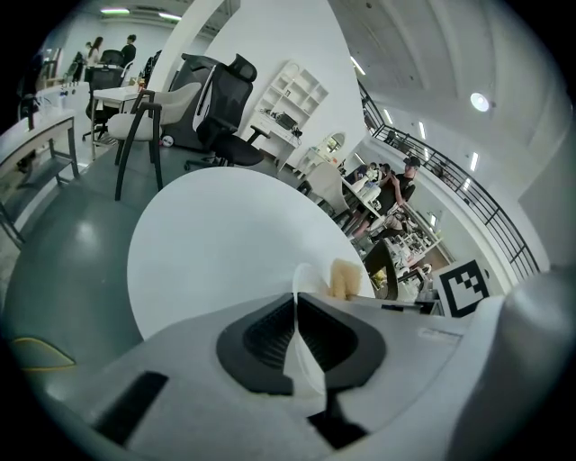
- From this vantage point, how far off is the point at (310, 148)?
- 2.605 metres.
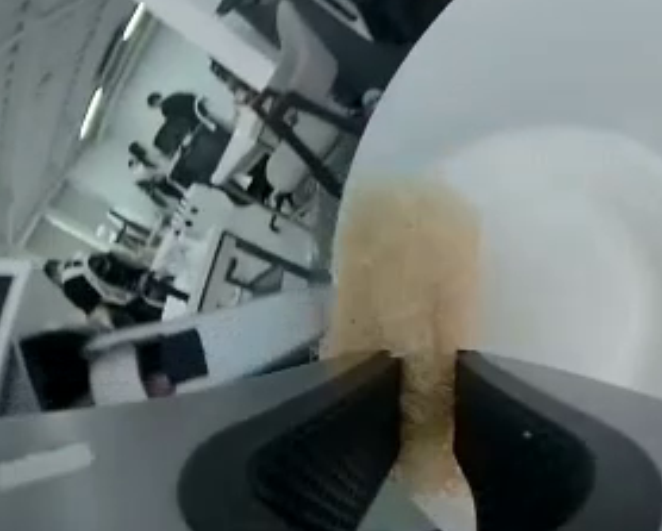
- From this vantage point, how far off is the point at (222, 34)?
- 1.887 metres.
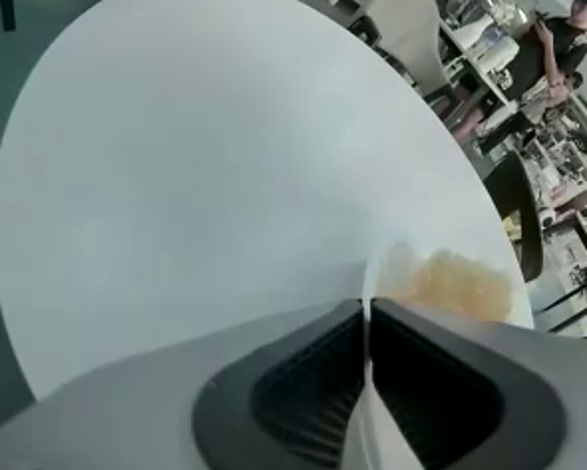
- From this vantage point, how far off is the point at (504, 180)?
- 0.893 metres.
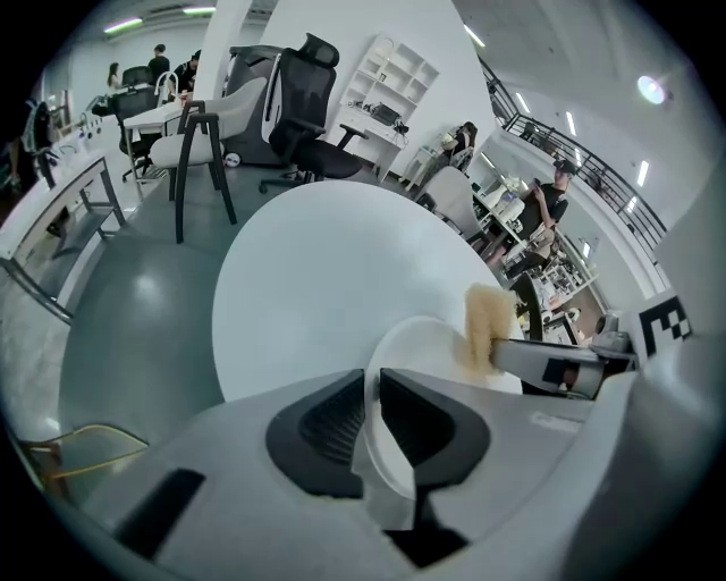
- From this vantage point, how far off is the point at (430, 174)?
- 2.280 metres.
